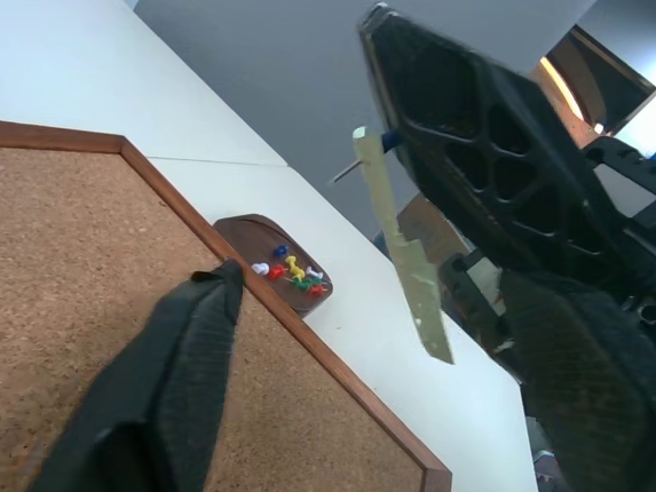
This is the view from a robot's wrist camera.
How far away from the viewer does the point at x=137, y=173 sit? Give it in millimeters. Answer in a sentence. From where the picture was taken, the point at x=137, y=173 is about 275 mm away.
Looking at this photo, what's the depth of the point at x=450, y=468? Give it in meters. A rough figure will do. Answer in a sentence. The estimated depth of the point at x=450, y=468 from the camera is 0.27 m.
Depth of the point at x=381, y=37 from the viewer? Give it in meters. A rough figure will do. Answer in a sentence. The distance between the lens and the point at x=381, y=37 is 0.08 m.
